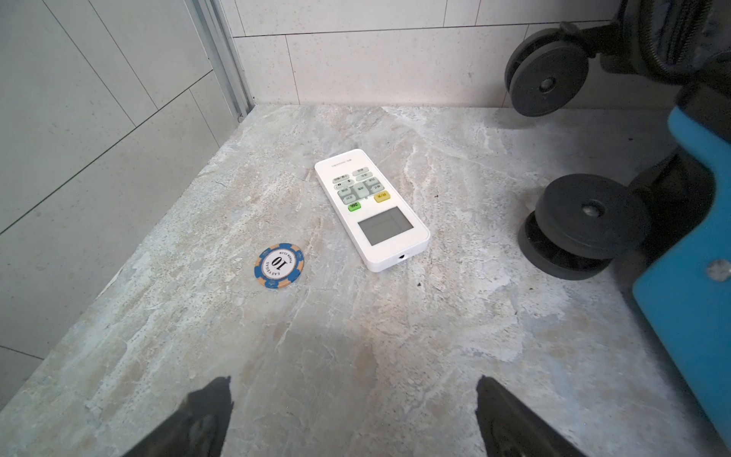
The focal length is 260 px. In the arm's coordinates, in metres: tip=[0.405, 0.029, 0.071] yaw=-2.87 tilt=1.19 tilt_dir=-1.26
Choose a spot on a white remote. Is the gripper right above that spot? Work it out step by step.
White remote: pixel (372, 210)
Spot straight below the gripper: (362, 421)
Gap right in the picture ≈ 0.014 m
Gap up in the picture ≈ 0.138 m
Picture right, in the arm's axes = (cos(yaw), sin(yaw)) = (cos(-2.87), sin(-2.87)) = (-0.963, -0.268)
Picture up, in the arm's axes = (-sin(yaw), cos(yaw)) = (0.268, -0.963)
Move = gap right × picture right + gap up × picture up = 0.014 × (-0.963, -0.268) + 0.138 × (0.268, -0.963) = (0.024, -0.137) m
Goal = tip + move = (0.405, 0.029) + (0.024, -0.137) = (0.429, -0.108) m
Length of the move = √(0.024² + (-0.137)²) = 0.139 m
Lined up (within 0.02 m)? 0.139 ≥ 0.02, so no
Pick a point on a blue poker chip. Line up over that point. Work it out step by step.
Blue poker chip: pixel (278, 265)
Spot straight below the gripper: (362, 421)
Gap right in the picture ≈ -0.067 m
Gap up in the picture ≈ 0.104 m
Picture right, in the arm's axes = (cos(yaw), sin(yaw)) = (cos(-2.87), sin(-2.87)) = (-0.963, -0.268)
Picture up, in the arm's axes = (-sin(yaw), cos(yaw)) = (0.268, -0.963)
Move = gap right × picture right + gap up × picture up = -0.067 × (-0.963, -0.268) + 0.104 × (0.268, -0.963) = (0.092, -0.082) m
Goal = tip + move = (0.405, 0.029) + (0.092, -0.082) = (0.497, -0.053) m
Length of the move = √(0.092² + (-0.082)²) = 0.123 m
Lined up already (within 0.02 m)? 0.123 ≥ 0.02, so no
